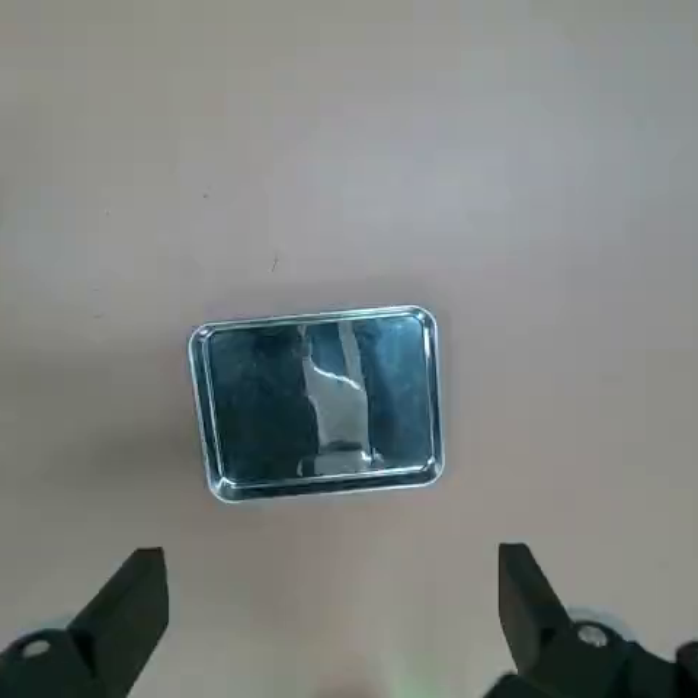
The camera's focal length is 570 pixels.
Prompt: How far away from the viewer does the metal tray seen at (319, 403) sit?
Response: 625 mm

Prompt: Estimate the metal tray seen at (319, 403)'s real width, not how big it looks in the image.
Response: 265 mm

